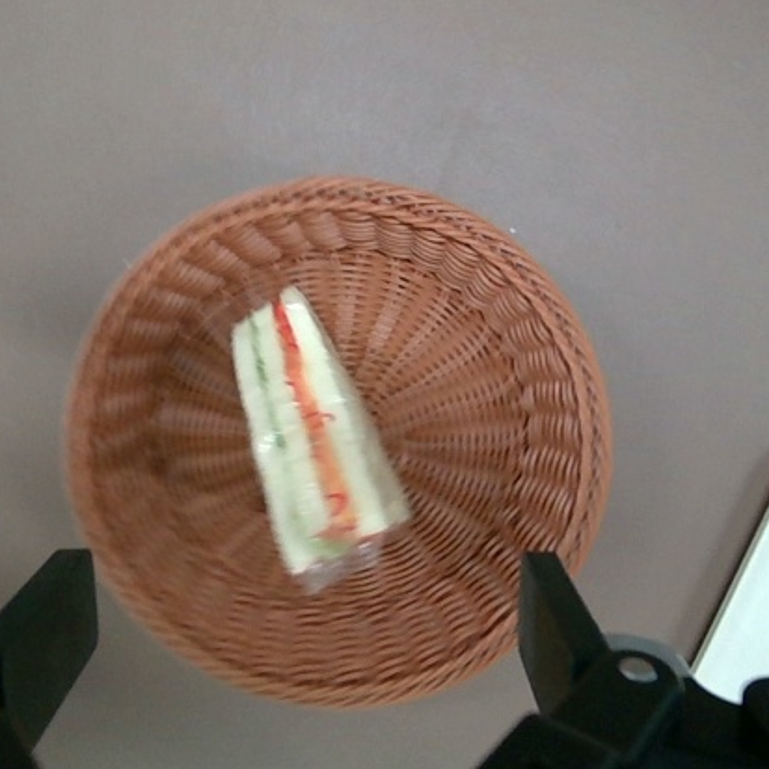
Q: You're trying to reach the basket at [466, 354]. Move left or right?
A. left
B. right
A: B
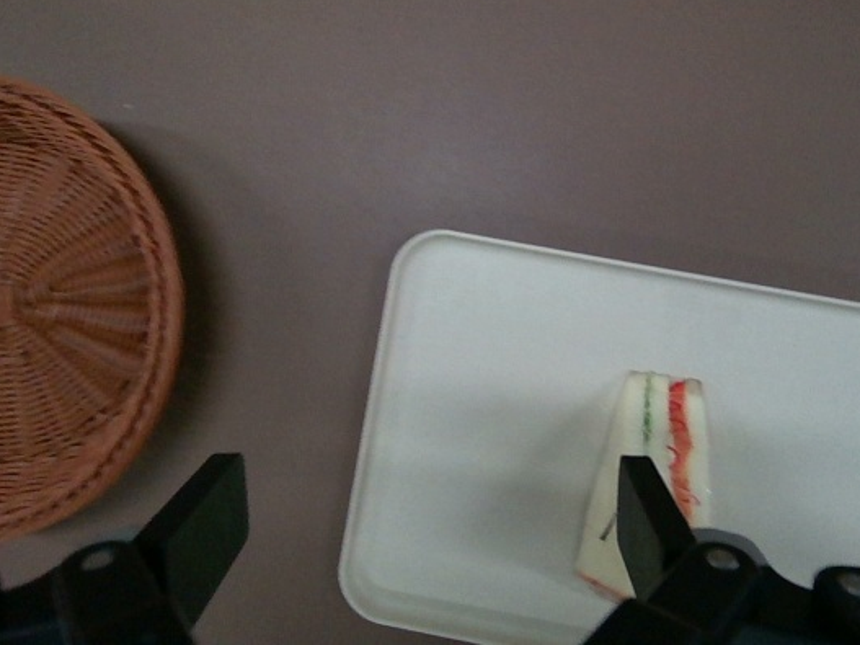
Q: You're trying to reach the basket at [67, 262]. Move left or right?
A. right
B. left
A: B
